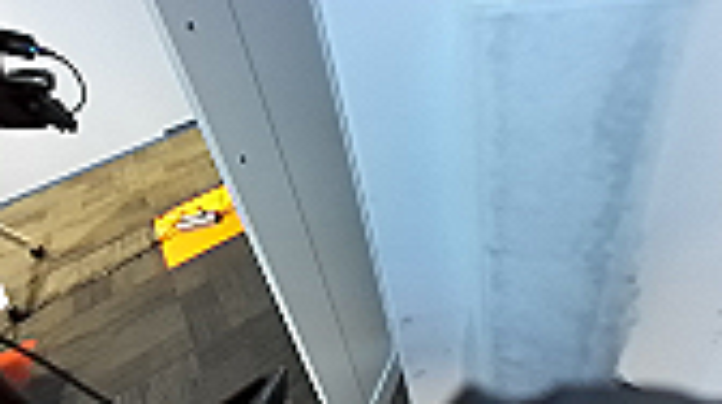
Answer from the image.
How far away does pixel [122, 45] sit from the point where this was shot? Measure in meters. 1.830 m.
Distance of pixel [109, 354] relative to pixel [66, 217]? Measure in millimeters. 1502 mm.
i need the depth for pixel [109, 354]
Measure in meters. 1.504 m.
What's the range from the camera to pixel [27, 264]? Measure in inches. 85.1 in.
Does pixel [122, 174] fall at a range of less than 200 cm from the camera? No.
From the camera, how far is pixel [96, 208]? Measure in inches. 98.5 in.
